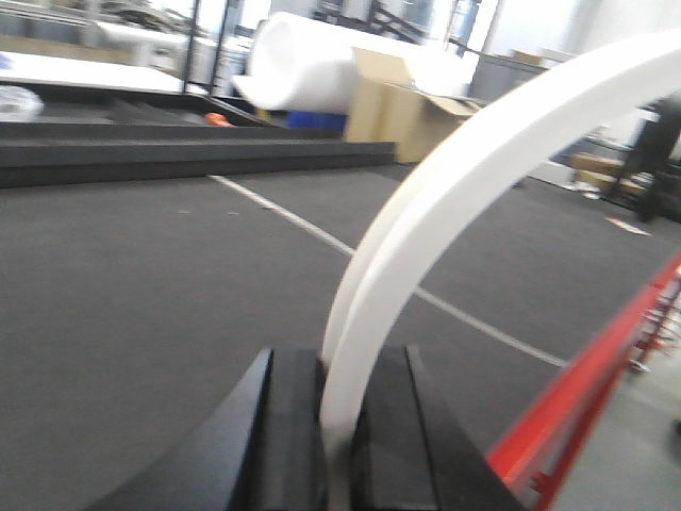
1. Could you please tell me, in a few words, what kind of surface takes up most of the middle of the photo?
A large, dark, flat tabletop
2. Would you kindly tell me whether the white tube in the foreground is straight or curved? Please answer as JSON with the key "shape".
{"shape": "curved"}
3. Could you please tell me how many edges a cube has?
Twelve edges
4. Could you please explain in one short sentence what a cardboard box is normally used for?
It is normally used for storing or shipping things.
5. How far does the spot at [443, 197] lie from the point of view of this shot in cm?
around 9 centimetres
